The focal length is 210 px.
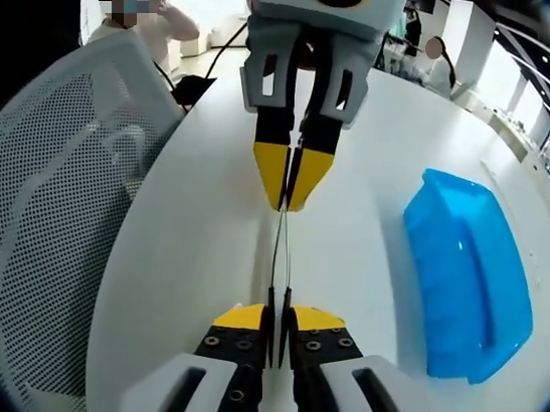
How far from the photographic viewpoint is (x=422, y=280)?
0.131 m

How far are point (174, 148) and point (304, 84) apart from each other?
27.0cm

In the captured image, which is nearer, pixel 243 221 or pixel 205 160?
pixel 243 221

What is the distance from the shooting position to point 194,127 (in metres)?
0.235

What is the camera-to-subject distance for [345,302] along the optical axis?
12.6 cm

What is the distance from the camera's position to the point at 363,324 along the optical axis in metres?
0.116

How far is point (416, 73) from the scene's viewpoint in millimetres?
1510

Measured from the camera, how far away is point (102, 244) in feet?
0.486

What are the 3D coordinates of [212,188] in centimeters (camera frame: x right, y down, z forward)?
(-5.3, -1.5, 17.7)

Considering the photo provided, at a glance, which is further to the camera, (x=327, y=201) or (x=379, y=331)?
(x=327, y=201)

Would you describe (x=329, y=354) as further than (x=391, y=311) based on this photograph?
No

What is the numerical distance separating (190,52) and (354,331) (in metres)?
4.369

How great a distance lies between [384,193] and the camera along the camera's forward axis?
0.625 ft

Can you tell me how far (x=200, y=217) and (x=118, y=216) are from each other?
10.2 cm

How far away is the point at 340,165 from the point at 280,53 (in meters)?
0.134

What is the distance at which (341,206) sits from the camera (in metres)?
0.175

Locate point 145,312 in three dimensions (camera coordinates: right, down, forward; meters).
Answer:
(-0.086, 0.069, 0.109)
